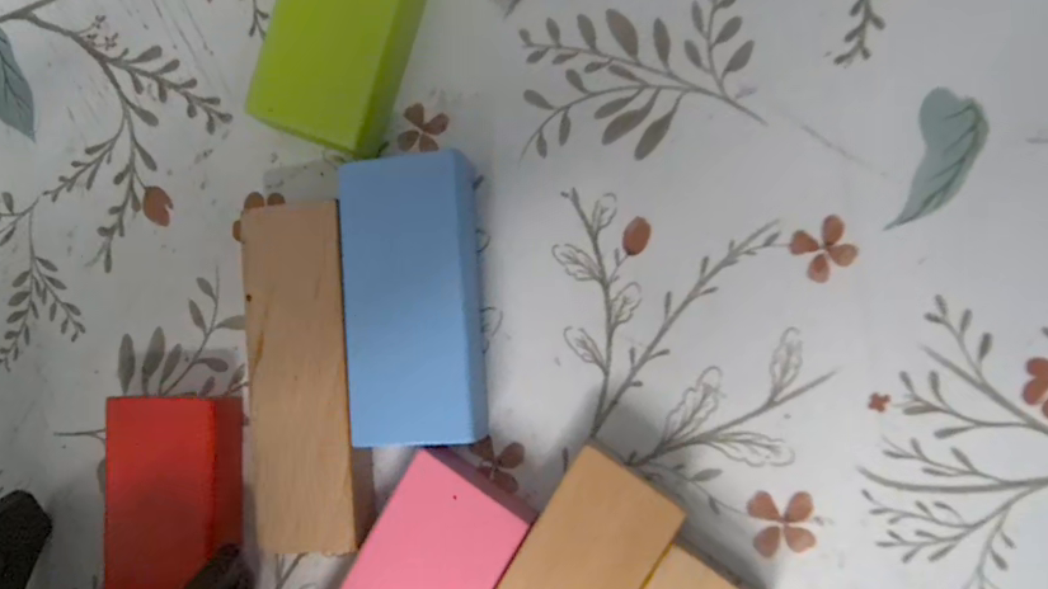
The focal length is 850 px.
Does the red block at pixel x=172, y=505 appear to the left or to the right of the light blue block at pixel x=409, y=241 in the frame? Left.
Moving the red block at pixel x=172, y=505 toward the pink block at pixel x=443, y=543: is that a move to the left or to the right in this view? Right.
Quick check: is the light blue block at pixel x=409, y=241 less than 10 millimeters wide? (Y/N) N.
In the displayed image, does the light blue block at pixel x=409, y=241 lie down or up relative to the red block at pixel x=172, y=505? Up.
